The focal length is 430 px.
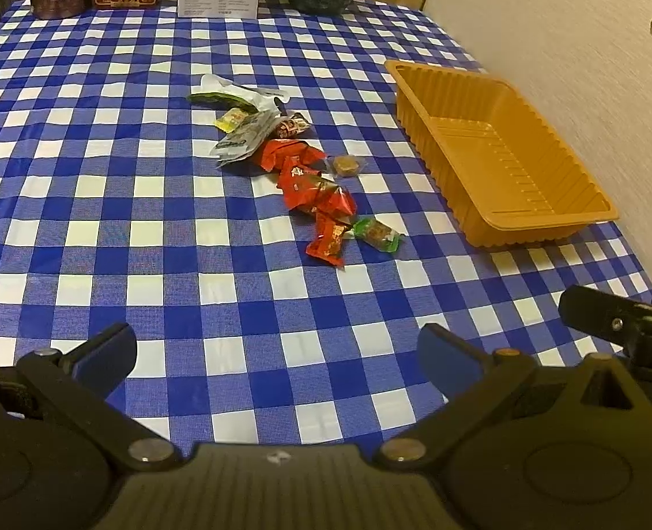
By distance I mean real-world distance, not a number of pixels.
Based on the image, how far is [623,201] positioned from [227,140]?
1.711 feet

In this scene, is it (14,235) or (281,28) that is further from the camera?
(281,28)

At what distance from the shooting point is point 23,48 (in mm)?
449

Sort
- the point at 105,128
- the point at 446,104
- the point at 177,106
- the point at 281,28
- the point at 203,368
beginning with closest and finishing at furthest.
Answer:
the point at 203,368 → the point at 105,128 → the point at 177,106 → the point at 446,104 → the point at 281,28

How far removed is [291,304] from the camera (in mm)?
326

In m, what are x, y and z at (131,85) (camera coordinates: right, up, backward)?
(-0.233, 0.216, -0.448)

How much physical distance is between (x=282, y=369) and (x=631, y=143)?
529 mm

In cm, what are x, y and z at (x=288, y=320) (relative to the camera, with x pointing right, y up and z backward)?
(-2.7, -4.1, -31.6)

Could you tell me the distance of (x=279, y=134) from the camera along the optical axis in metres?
0.428

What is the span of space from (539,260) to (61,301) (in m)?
0.446

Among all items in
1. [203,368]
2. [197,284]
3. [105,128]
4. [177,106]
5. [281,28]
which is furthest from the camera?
[281,28]

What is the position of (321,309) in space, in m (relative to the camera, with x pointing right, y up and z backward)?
(-0.003, -0.034, -0.329)

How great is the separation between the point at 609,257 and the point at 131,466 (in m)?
0.557

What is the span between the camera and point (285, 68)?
1.766 ft

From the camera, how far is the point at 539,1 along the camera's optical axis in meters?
0.543

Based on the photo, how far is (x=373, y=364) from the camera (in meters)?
0.310

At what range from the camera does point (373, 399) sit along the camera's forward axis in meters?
0.293

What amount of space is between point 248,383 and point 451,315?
17.7 centimetres

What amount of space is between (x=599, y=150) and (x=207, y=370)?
578 millimetres

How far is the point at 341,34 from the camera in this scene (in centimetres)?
64.7

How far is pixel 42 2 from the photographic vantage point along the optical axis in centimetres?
48.4

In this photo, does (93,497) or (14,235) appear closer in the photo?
(93,497)

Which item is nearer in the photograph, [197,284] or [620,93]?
[197,284]
